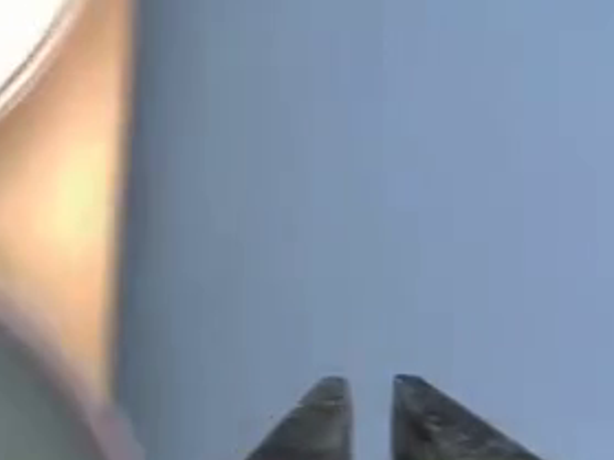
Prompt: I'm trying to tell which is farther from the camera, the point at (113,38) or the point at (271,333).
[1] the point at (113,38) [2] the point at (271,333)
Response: 2

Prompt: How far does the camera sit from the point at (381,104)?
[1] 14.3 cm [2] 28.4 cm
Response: 2

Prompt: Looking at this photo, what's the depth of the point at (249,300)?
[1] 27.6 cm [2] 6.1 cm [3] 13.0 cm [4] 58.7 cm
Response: 1

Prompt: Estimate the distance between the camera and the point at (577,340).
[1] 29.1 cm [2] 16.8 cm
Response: 1

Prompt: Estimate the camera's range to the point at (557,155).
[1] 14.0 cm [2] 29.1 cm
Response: 2

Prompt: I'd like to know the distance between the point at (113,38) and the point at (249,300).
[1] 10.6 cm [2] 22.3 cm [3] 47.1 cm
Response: 1

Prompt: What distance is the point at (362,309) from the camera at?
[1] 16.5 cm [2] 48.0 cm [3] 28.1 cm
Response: 3

